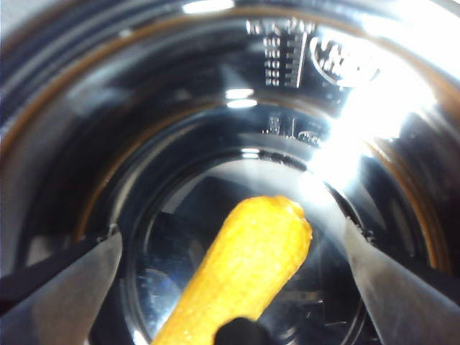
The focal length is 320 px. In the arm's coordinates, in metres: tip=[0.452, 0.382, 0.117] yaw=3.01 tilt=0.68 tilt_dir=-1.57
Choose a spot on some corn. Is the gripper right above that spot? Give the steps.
Corn: at (261, 244)
Going straight down, the gripper lands at: (235, 234)
Offset right in the picture ≈ 0.011 m
Offset up in the picture ≈ -0.005 m
Picture right, in the arm's axes = (cos(yaw), sin(yaw)) = (cos(3.01), sin(3.01)) = (-0.991, 0.131)
Picture up, in the arm's axes = (-sin(yaw), cos(yaw)) = (-0.131, -0.991)
Move = offset right × picture right + offset up × picture up = 0.011 × (-0.991, 0.131) + (-0.005) × (-0.131, -0.991) = (-0.010, 0.006) m
Goal = tip + move = (0.452, 0.382) + (-0.010, 0.006) = (0.442, 0.388) m
Length of the move = √((-0.010)² + 0.006²) = 0.012 m
Lined up (within 0.02 m)? 0.012 < 0.02, so yes
